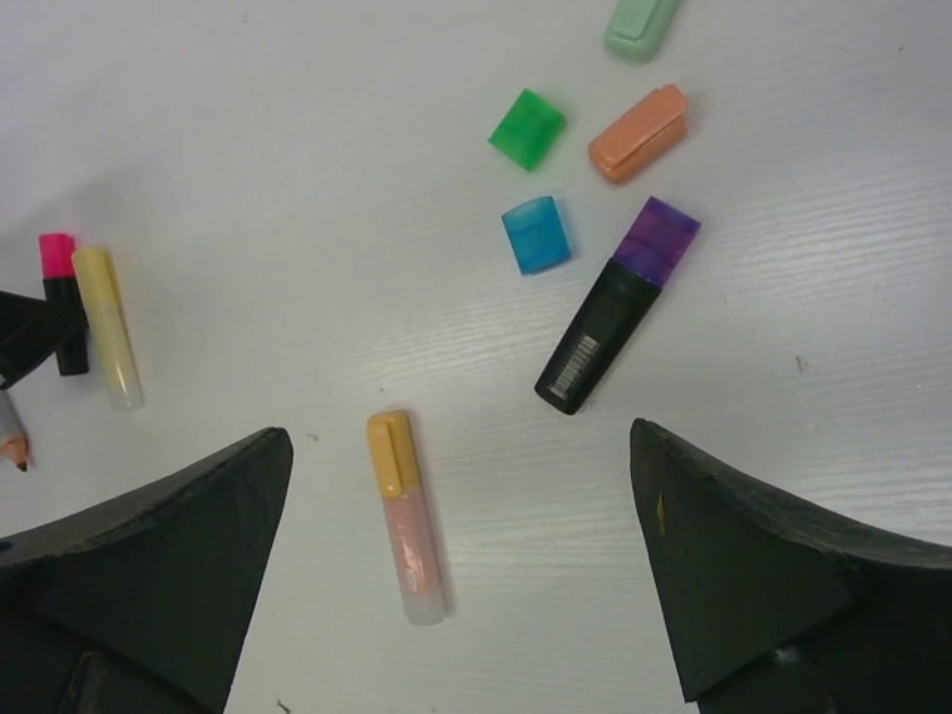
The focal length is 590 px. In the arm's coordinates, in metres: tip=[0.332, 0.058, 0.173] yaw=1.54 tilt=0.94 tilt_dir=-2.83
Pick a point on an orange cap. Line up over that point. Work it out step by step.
Orange cap: pixel (652, 125)
Going straight down, the gripper lands at: (597, 397)
Offset right in the picture ≈ 0.030 m
Offset up in the picture ≈ 0.118 m
Picture right, in the arm's axes = (cos(yaw), sin(yaw)) = (cos(1.54), sin(1.54)) = (0.031, 1.000)
Picture up, in the arm's axes = (-sin(yaw), cos(yaw)) = (-1.000, 0.031)
Move = offset right · picture right + offset up · picture up = 0.030 · (0.031, 1.000) + 0.118 · (-1.000, 0.031) = (-0.117, 0.034) m
Target = tip + move = (0.332, 0.058) + (-0.117, 0.034) = (0.215, 0.092) m
Length of the move = √((-0.117)² + 0.034²) = 0.122 m
Lined up before moving (within 0.02 m)? 0.122 ≥ 0.02, so no
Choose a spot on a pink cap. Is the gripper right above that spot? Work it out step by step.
Pink cap: pixel (57, 246)
Going straight down, the gripper lands at: (597, 397)
Offset right in the picture ≈ -0.381 m
Offset up in the picture ≈ 0.102 m
Picture right, in the arm's axes = (cos(yaw), sin(yaw)) = (cos(1.54), sin(1.54)) = (0.031, 1.000)
Picture up, in the arm's axes = (-sin(yaw), cos(yaw)) = (-1.000, 0.031)
Move = offset right · picture right + offset up · picture up = -0.381 · (0.031, 1.000) + 0.102 · (-1.000, 0.031) = (-0.114, -0.378) m
Target = tip + move = (0.332, 0.058) + (-0.114, -0.378) = (0.218, -0.320) m
Length of the move = √((-0.114)² + (-0.378)²) = 0.395 m
Lined up (within 0.02 m)? 0.395 ≥ 0.02, so no
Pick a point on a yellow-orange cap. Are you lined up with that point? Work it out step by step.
Yellow-orange cap: pixel (388, 427)
Going straight down, the gripper lands at: (597, 397)
Offset right in the picture ≈ -0.110 m
Offset up in the picture ≈ -0.016 m
Picture right, in the arm's axes = (cos(yaw), sin(yaw)) = (cos(1.54), sin(1.54)) = (0.031, 1.000)
Picture up, in the arm's axes = (-sin(yaw), cos(yaw)) = (-1.000, 0.031)
Move = offset right · picture right + offset up · picture up = -0.110 · (0.031, 1.000) + (-0.016) · (-1.000, 0.031) = (0.013, -0.110) m
Target = tip + move = (0.332, 0.058) + (0.013, -0.110) = (0.345, -0.052) m
Length of the move = √(0.013² + (-0.110)²) = 0.111 m
Lined up (within 0.02 m)? 0.111 ≥ 0.02, so no
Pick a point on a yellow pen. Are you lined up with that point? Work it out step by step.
Yellow pen: pixel (91, 261)
Going straight down, the gripper lands at: (597, 397)
Offset right in the picture ≈ -0.346 m
Offset up in the picture ≈ 0.089 m
Picture right, in the arm's axes = (cos(yaw), sin(yaw)) = (cos(1.54), sin(1.54)) = (0.031, 1.000)
Picture up, in the arm's axes = (-sin(yaw), cos(yaw)) = (-1.000, 0.031)
Move = offset right · picture right + offset up · picture up = -0.346 · (0.031, 1.000) + 0.089 · (-1.000, 0.031) = (-0.100, -0.343) m
Target = tip + move = (0.332, 0.058) + (-0.100, -0.343) = (0.232, -0.285) m
Length of the move = √((-0.100)² + (-0.343)²) = 0.357 m
Lined up (within 0.02 m)? 0.357 ≥ 0.02, so no
